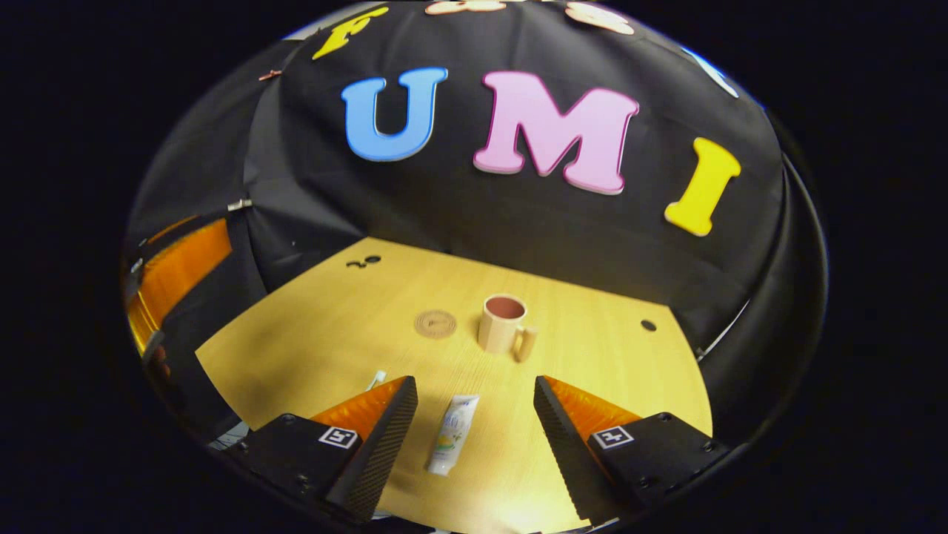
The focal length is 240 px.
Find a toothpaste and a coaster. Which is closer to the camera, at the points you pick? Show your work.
Toothpaste: at (452, 433), depth: about 25.2 cm
Coaster: at (435, 323), depth: about 47.9 cm
Compare the depths: 25.2 < 47.9
Closer: toothpaste
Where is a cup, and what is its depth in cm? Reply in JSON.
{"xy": [504, 323], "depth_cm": 37.1}
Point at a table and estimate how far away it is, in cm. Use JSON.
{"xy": [592, 371], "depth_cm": 37.7}
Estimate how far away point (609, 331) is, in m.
0.487
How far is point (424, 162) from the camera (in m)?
0.539
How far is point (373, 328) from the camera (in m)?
0.441
